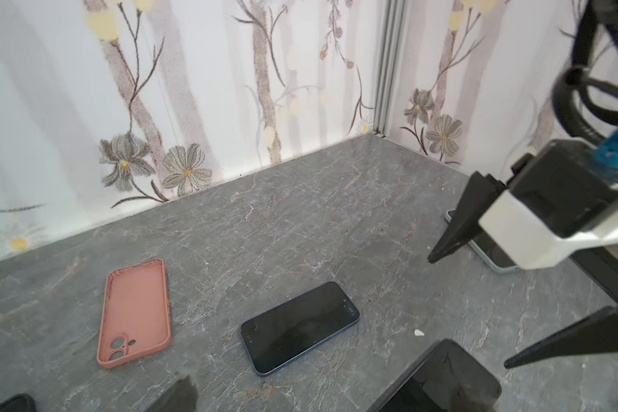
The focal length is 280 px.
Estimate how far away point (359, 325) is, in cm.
37.0
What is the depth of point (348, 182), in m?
0.630
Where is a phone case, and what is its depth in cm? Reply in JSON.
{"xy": [136, 317], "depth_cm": 36.2}
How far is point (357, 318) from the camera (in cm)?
36.8
